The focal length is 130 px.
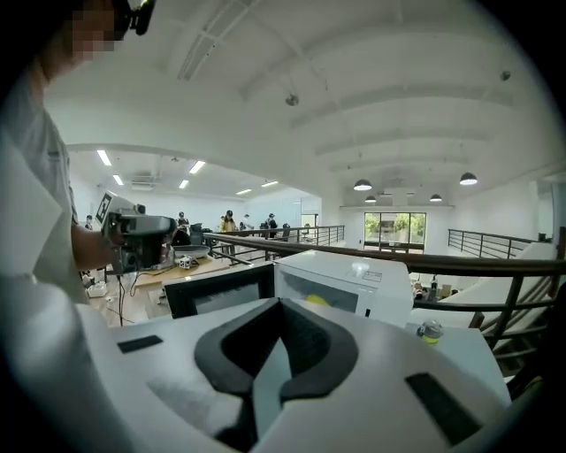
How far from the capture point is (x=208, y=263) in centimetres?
117.7

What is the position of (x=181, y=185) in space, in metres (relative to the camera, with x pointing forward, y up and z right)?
(4.307, 1.725, -3.895)

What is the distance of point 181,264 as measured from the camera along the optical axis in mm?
933

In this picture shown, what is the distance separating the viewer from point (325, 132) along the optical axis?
306.2cm

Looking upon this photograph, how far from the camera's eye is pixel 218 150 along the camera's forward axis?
1784 mm

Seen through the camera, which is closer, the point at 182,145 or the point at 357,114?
the point at 182,145

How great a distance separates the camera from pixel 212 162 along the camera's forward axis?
6.138 feet

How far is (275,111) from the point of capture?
2419 mm

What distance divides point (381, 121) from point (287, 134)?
2.38 metres

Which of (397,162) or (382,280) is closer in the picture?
(382,280)

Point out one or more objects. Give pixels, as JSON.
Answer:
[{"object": "corn", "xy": [317, 302]}]

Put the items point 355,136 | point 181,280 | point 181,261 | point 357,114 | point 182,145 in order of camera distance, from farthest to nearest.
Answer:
point 355,136
point 357,114
point 182,145
point 181,261
point 181,280

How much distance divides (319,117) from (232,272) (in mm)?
3670

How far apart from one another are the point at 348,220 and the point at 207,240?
6.79 metres

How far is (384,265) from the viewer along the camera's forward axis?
36.7 cm

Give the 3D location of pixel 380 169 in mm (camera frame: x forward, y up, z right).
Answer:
(4156, 2303, 3729)

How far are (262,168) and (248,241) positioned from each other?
194.1 centimetres

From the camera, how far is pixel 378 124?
238.9 cm
